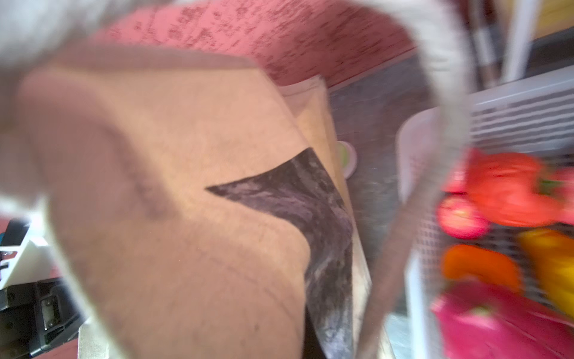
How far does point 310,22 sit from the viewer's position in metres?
0.387

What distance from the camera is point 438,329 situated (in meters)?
0.231

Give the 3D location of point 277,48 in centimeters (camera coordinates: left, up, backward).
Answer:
(1.4, 26.0, -44.5)

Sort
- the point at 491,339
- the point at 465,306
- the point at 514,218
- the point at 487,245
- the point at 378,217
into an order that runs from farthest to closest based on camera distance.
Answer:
the point at 378,217 > the point at 487,245 > the point at 514,218 > the point at 465,306 > the point at 491,339

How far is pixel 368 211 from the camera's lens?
381 millimetres

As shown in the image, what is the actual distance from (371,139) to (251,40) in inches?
12.63

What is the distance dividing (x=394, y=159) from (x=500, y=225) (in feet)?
0.533

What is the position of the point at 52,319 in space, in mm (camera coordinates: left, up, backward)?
(246, -145, -213)

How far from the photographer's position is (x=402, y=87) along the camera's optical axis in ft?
1.314

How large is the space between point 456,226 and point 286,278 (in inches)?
10.78

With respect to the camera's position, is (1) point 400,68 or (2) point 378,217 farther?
(1) point 400,68

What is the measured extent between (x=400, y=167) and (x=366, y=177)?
132mm

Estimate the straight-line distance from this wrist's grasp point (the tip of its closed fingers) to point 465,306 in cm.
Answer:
19.7

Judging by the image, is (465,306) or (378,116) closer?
(465,306)

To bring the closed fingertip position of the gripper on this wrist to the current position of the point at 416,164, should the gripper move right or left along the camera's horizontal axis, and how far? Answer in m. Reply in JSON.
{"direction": "right", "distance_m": 0.184}

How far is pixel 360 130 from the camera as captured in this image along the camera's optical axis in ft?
1.430

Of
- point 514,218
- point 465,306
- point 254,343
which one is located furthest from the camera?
point 514,218

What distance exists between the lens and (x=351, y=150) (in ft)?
1.385

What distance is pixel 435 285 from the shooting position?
24.9 centimetres

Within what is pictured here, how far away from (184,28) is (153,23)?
0.203 ft

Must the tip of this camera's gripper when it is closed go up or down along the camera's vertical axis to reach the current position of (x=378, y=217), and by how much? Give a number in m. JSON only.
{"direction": "down", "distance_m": 0.024}

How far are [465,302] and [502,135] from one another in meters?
0.209

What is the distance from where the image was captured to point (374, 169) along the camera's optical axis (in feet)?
1.291

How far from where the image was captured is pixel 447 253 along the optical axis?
10.03 inches

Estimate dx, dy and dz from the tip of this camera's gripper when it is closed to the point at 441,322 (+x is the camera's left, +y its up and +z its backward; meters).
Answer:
(-0.155, -0.086, -0.102)

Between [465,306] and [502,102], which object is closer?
[465,306]

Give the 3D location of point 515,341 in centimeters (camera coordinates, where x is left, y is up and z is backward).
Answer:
(-17.8, -12.0, -15.4)
